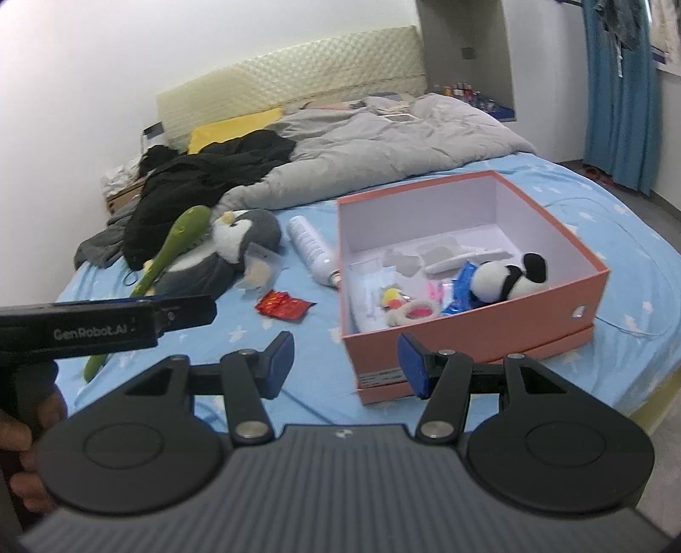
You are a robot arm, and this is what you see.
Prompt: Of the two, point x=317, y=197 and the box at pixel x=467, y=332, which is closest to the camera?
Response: box at pixel x=467, y=332

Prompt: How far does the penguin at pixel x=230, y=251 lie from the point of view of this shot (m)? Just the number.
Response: 0.579

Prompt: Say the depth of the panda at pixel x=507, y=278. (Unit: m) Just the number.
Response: 0.357

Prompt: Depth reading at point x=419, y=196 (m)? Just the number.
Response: 0.558

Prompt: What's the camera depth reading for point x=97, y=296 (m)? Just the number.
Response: 0.688

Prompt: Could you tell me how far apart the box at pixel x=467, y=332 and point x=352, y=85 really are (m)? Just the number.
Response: 1.916

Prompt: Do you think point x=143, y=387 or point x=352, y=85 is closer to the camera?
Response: point x=143, y=387

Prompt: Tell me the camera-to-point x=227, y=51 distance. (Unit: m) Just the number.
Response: 1.623

